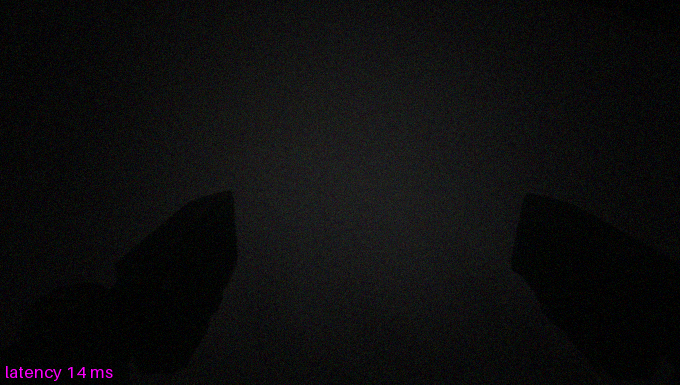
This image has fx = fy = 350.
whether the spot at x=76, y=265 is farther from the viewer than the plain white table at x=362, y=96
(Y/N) N.
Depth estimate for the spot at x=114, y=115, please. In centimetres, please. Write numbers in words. Twenty centimetres.
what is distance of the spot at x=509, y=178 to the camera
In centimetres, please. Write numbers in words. Eighteen centimetres.
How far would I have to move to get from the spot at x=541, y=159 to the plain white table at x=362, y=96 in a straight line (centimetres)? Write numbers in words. Eleven centimetres.
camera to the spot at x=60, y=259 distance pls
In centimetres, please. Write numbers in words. Fourteen centimetres.
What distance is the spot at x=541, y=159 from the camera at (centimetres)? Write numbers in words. Nineteen centimetres.
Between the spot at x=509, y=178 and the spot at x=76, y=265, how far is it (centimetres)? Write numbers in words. Twenty centimetres.
